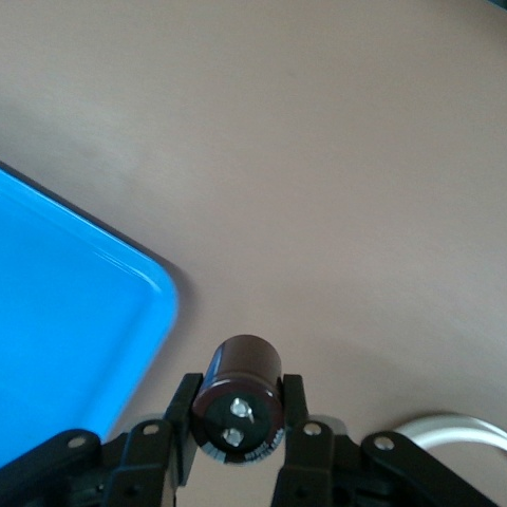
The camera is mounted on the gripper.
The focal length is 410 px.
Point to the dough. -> I can't spot any dough.
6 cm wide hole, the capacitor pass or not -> Yes
